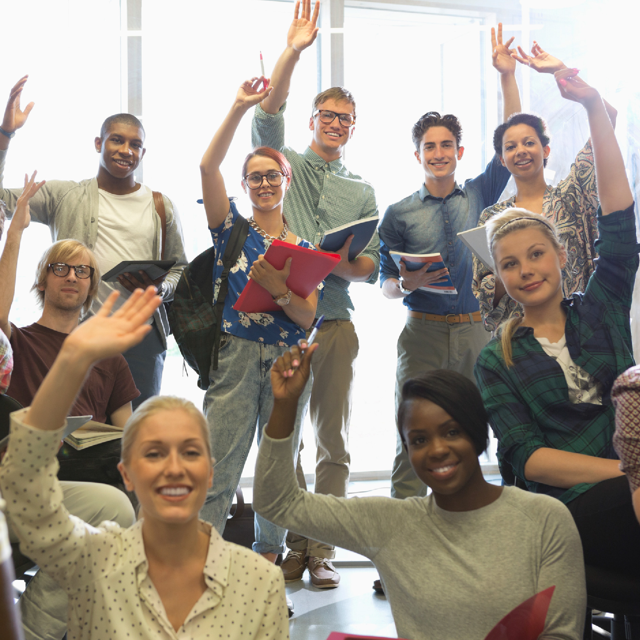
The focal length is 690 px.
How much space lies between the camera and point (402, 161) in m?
4.09

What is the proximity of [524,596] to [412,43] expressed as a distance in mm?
3552

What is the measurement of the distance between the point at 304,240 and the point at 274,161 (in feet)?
0.99

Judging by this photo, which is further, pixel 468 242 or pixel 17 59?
pixel 17 59

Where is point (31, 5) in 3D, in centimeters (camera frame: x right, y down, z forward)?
(-145, -157, 345)

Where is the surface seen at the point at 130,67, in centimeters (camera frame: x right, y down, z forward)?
(-99, -132, 359)

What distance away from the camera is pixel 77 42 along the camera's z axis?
3514 mm

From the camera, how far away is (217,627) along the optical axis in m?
1.18

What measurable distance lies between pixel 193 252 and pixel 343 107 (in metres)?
1.32

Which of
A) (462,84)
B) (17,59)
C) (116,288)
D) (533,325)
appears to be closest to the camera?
(533,325)

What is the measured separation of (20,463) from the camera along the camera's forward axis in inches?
41.6

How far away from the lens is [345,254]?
2.59 m

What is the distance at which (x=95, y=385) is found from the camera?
7.05 feet

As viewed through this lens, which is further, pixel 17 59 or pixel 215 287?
pixel 17 59

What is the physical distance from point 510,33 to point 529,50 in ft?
0.52

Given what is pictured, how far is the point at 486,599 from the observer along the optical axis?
125 cm

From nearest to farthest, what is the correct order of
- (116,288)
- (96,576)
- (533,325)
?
(96,576) → (533,325) → (116,288)

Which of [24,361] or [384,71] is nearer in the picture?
[24,361]

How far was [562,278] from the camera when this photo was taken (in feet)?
6.85

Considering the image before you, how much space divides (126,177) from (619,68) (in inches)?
117

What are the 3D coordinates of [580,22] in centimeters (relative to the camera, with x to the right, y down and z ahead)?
(154, -176, 407)

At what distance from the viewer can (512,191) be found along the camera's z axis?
404 centimetres

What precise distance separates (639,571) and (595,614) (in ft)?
3.35
